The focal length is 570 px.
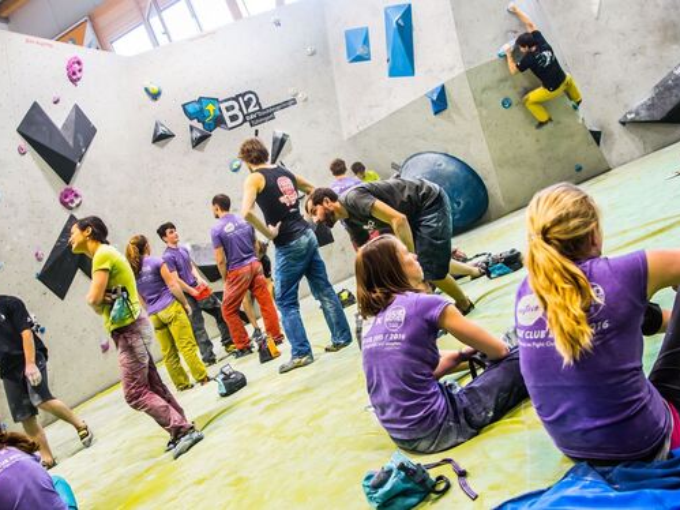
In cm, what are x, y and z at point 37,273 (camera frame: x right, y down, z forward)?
(-376, 23, 705)

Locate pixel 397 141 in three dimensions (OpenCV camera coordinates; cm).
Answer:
(89, -177, 890)

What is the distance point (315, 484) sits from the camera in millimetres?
2474

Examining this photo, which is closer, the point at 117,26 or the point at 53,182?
the point at 53,182

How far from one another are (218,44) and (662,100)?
6.48 meters

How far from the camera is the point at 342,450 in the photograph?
2.69m

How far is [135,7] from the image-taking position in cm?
1357

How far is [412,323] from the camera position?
7.34 feet

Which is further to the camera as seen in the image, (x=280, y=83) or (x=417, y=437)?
(x=280, y=83)

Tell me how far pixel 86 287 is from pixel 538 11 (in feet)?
24.5

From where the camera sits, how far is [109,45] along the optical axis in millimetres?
13870

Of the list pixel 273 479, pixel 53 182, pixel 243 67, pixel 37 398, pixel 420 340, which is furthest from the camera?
pixel 243 67

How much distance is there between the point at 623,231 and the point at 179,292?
143 inches

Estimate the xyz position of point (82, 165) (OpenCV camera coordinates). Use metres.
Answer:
(-3.53, -1.22, 7.78)

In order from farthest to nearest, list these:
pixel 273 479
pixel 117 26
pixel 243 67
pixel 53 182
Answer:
pixel 117 26 → pixel 243 67 → pixel 53 182 → pixel 273 479

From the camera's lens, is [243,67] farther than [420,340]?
Yes

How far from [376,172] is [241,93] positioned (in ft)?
8.14

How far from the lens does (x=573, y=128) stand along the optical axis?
814cm

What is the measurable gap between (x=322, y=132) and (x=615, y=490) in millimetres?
8359

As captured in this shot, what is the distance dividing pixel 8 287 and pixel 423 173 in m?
5.55

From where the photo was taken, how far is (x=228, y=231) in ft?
17.3

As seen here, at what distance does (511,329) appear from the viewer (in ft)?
9.23

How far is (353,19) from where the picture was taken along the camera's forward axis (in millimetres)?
8878
